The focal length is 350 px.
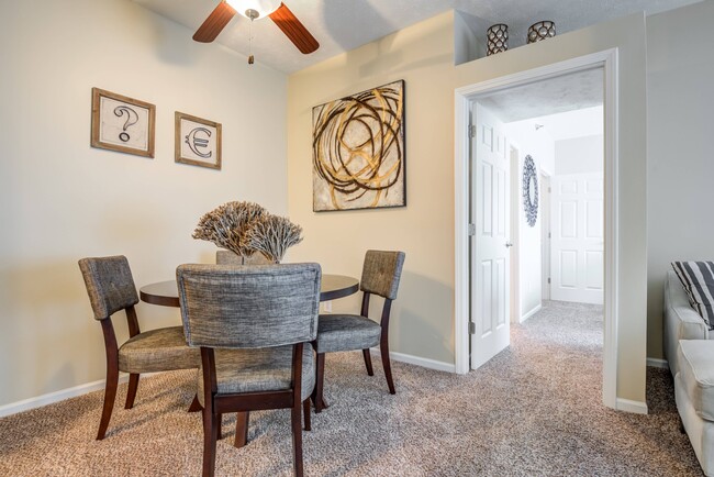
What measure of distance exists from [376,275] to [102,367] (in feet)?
6.10

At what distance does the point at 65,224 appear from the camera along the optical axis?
6.92ft

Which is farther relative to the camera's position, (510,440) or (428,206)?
(428,206)

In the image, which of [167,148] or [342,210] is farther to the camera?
[342,210]

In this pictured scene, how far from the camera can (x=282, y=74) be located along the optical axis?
3432 mm

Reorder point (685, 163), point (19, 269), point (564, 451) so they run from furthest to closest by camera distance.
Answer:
1. point (685, 163)
2. point (19, 269)
3. point (564, 451)

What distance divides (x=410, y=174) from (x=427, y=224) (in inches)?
16.5

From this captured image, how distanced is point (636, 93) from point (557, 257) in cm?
391

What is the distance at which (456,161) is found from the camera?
2473 mm

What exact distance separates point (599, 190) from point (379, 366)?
4485mm

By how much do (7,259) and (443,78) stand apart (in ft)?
9.50

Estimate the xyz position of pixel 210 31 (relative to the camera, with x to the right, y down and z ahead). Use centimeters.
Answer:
(-84, -118, 201)

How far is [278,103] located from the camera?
11.2 feet

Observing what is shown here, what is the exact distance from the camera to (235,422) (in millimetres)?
1848

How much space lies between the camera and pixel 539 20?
2523 millimetres

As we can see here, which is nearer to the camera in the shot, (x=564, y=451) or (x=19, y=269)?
(x=564, y=451)

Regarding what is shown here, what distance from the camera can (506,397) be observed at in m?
2.10

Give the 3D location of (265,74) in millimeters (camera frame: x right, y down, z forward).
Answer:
(-855, -1530, 3273)

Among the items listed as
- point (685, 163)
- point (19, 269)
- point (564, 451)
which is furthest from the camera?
point (685, 163)

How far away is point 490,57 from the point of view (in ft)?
7.73

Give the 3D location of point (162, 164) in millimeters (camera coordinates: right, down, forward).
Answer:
(-1422, -541, 2562)

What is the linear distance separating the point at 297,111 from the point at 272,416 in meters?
2.68

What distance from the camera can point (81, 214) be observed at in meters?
2.17
